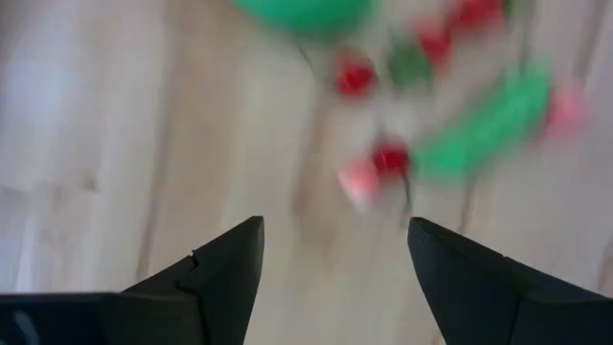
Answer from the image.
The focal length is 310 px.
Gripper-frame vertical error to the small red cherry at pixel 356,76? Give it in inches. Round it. 2 in up
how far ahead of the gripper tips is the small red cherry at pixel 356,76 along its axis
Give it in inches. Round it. 4 in
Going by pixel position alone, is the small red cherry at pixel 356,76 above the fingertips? yes
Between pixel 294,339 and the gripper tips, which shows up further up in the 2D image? the gripper tips
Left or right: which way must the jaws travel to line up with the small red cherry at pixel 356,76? right
